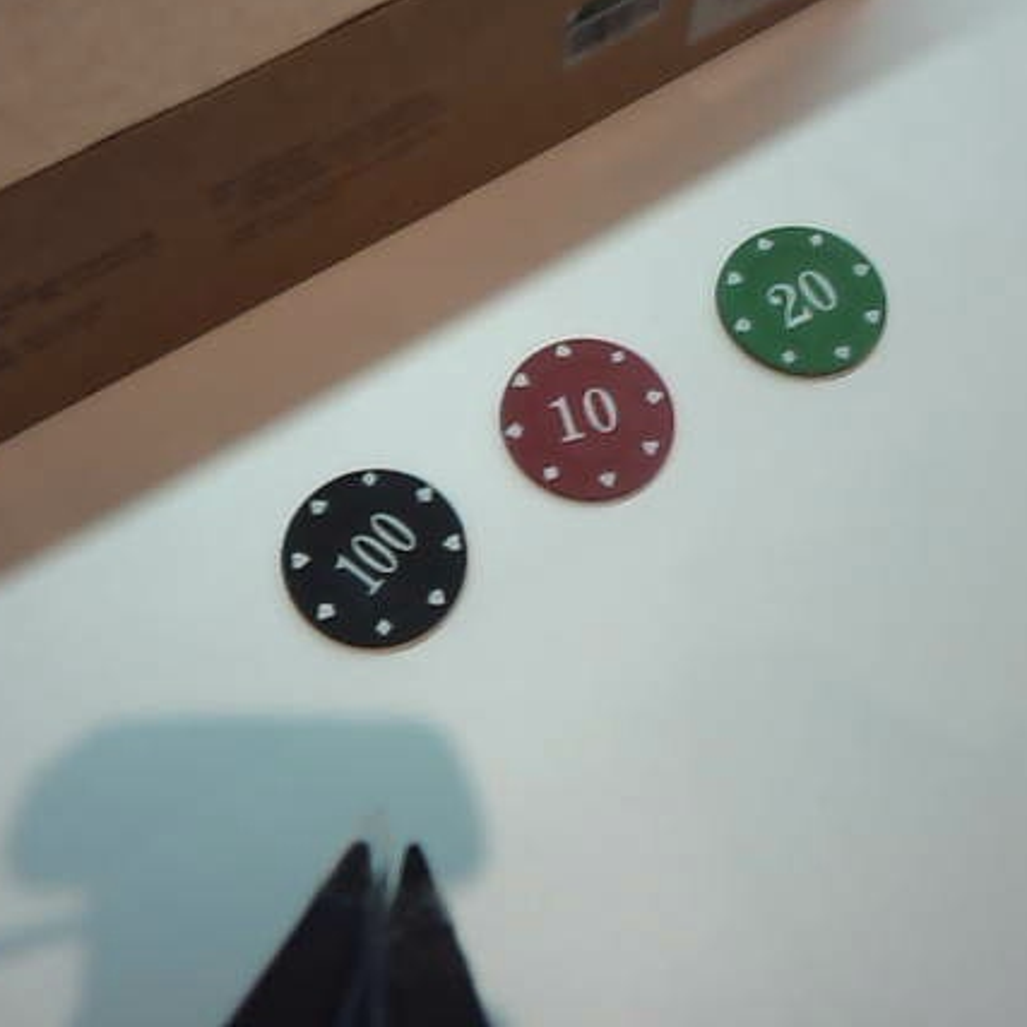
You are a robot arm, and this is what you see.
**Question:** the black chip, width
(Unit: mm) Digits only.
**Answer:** 38

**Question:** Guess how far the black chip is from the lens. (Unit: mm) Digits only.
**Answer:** 226

